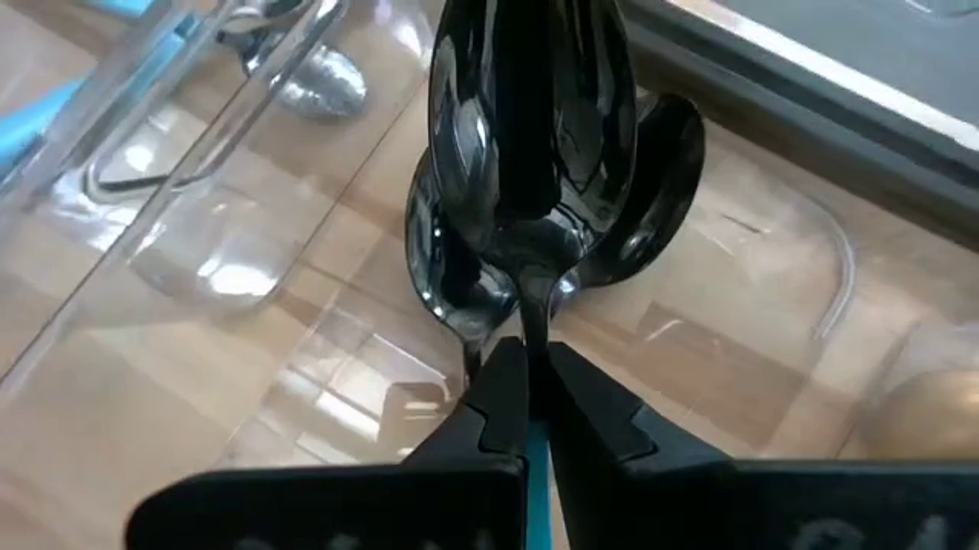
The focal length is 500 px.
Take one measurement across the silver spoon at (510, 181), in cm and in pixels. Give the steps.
Actual size ≈ 4.0 cm
Opposite edges: (436, 181), (629, 181)
Size in the image = 629 - 436 = 193 px
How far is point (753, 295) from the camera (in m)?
0.168
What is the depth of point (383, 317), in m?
0.172
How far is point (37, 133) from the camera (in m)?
0.185
